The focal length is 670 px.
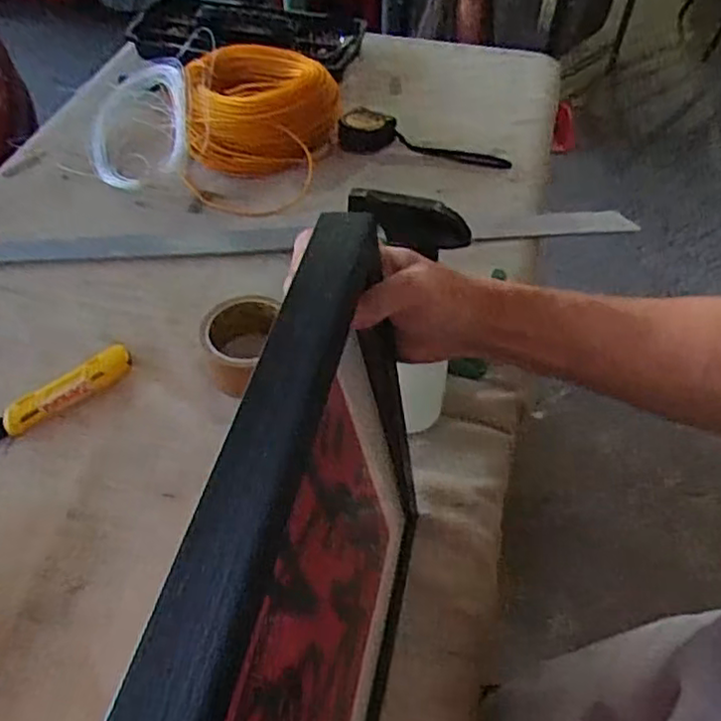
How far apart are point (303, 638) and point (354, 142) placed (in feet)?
2.46

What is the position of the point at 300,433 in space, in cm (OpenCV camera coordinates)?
(-3.1, 3.8, 35.3)

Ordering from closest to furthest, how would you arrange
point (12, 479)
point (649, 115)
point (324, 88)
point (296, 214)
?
point (12, 479), point (296, 214), point (324, 88), point (649, 115)

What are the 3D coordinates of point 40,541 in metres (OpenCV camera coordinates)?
(-0.268, 0.152, 0.565)

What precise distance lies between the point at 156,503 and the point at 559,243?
558mm

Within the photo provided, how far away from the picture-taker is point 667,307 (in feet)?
1.29

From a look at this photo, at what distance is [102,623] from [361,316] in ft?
1.11

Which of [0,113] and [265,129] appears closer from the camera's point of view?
[265,129]

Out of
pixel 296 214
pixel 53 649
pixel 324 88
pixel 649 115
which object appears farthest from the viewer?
pixel 649 115

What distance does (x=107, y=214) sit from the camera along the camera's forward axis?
850 mm

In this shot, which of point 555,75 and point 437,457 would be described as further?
point 555,75

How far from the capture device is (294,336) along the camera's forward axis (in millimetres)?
355

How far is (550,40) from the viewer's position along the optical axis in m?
2.47

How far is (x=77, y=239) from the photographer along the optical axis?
0.81 meters

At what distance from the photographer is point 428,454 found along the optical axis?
0.61 meters

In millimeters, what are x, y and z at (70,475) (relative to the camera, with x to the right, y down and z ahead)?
(-261, 103, 605)

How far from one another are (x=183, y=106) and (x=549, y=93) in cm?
58.2

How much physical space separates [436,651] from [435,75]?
35.05 inches

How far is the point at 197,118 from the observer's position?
90.2cm

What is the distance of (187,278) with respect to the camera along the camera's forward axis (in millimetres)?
766

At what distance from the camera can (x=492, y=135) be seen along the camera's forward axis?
96.6 cm

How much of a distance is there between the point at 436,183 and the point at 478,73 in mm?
311

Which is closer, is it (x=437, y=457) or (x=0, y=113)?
(x=437, y=457)
